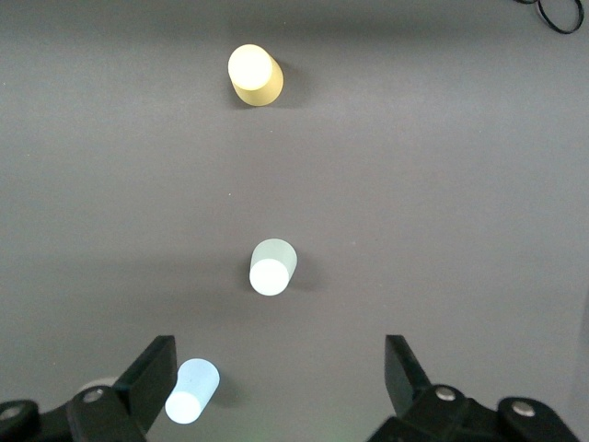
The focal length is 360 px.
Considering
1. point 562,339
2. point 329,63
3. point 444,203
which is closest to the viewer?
point 329,63

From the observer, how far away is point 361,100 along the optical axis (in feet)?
1.774

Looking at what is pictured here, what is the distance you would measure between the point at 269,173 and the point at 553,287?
50.9cm

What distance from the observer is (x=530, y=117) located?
1.768 feet

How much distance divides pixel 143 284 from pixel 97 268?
0.083 m

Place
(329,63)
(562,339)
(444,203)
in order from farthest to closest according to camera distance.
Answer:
(562,339) → (444,203) → (329,63)

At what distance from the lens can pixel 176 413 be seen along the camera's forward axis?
550 millimetres

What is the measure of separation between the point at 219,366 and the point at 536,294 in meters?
0.558

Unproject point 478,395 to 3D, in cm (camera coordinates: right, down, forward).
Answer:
(32.4, 31.0, 63.1)

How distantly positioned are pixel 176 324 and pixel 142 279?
98mm

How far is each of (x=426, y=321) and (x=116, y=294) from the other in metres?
0.535

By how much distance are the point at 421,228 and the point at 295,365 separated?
0.320 meters

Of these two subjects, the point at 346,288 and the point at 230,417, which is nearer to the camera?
the point at 346,288

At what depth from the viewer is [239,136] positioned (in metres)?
0.555

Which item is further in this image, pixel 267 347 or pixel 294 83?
pixel 267 347

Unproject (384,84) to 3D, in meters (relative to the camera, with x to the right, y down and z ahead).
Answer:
(0.132, -0.208, 0.535)

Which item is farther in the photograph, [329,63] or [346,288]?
[346,288]

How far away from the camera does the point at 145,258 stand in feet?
1.959

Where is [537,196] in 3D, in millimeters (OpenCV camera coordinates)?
(383, -41, 561)

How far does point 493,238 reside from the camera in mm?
576

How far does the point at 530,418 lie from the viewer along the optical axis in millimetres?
91

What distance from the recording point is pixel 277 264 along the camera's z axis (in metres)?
0.506

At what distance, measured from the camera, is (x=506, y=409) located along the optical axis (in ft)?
0.316
